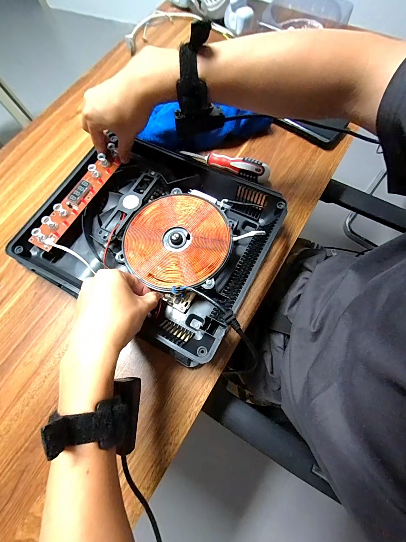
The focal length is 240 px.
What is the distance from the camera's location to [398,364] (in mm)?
220

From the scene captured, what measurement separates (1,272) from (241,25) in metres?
0.711

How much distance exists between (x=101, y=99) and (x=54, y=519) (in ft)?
1.422

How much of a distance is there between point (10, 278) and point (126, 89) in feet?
1.104

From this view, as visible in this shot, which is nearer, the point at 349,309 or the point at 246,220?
the point at 349,309

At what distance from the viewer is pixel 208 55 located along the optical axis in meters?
0.299

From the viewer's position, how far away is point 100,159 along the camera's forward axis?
1.387ft

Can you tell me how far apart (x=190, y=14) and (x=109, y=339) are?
854mm

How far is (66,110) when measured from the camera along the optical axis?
1.936 feet

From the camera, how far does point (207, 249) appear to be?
350mm

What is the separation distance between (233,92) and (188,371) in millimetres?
359

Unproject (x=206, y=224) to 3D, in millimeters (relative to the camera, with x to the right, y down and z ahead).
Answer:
(7, -65, 369)

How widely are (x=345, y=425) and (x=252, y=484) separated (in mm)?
749

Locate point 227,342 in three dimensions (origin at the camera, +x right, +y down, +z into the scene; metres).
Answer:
(0.037, 0.107, 0.343)

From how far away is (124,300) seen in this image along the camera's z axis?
0.257 m

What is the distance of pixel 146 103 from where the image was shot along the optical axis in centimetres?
33.5

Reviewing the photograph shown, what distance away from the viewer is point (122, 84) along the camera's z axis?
0.332 metres

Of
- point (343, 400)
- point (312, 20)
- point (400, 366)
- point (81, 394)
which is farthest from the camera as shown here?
point (312, 20)

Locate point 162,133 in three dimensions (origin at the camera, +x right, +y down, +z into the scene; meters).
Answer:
(-0.070, -0.241, 0.465)

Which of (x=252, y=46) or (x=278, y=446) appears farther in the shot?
(x=278, y=446)

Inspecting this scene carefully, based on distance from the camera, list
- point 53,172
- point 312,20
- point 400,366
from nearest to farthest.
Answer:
point 400,366
point 53,172
point 312,20

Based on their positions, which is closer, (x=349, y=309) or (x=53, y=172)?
(x=349, y=309)

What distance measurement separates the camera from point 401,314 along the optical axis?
0.250 m
